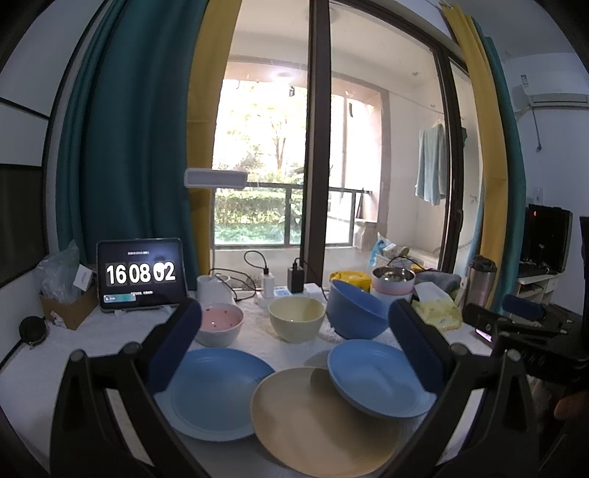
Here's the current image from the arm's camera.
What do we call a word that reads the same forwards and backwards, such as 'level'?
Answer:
A word that reads the same in both directions is called a palindrome.
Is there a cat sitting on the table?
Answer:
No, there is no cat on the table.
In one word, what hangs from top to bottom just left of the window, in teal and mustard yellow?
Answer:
Curtain
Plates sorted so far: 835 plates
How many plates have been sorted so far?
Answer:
835 plates
The deeper blue plate at pixel 371,377 is how far from the camera? Tell me briefly.
Answer:
It's 29.9 centimeters away.
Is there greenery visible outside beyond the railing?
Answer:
Yes, there is
